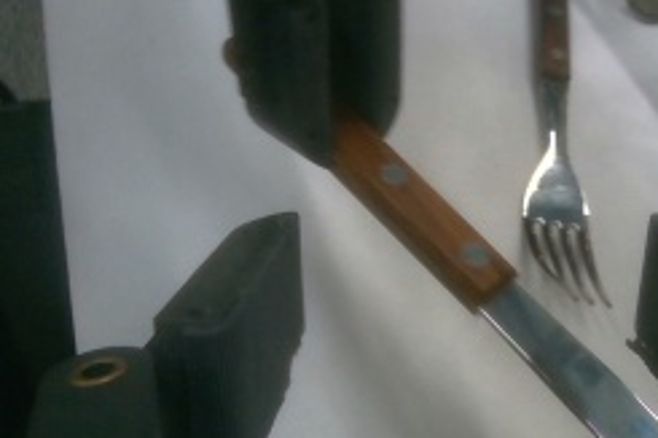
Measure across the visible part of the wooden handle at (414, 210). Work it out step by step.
Real span: about 1.3 cm
Opposite edges: (393, 232), (433, 192)
Span in the image = sqrt((433 - 393)^2 + (232 - 192)^2) = 57 px
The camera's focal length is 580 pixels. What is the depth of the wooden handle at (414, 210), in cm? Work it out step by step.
Distance from the camera = focal length * real span / span in the image = 580 * 1.3 / 57 = 13.2 cm
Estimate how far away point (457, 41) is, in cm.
24.5
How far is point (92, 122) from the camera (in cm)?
19.5
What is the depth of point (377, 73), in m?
0.142
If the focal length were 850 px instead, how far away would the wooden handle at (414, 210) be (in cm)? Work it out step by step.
Distance from the camera = focal length * real span / span in the image = 850 * 1.3 / 57 = 19.4 cm
